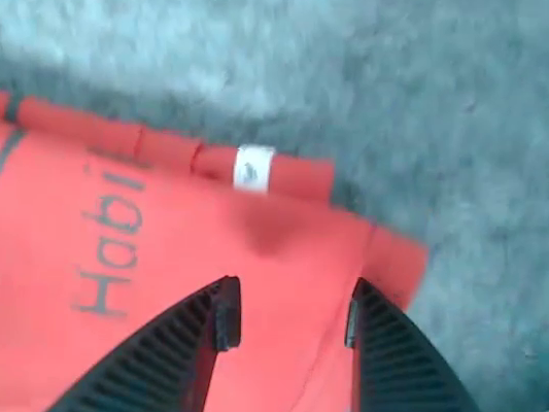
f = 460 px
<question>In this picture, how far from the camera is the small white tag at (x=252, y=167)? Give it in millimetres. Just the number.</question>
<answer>134</answer>
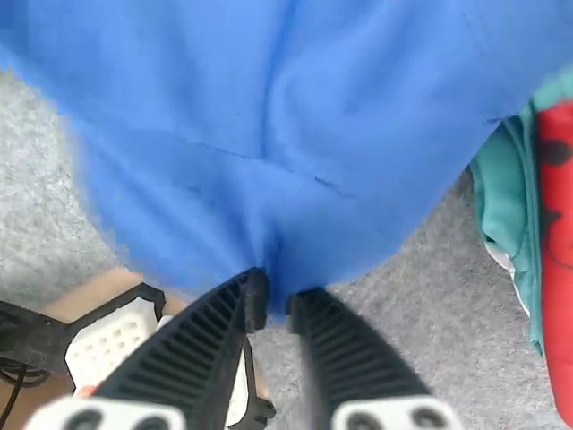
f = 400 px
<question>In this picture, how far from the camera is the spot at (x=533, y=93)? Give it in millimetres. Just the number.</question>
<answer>139</answer>
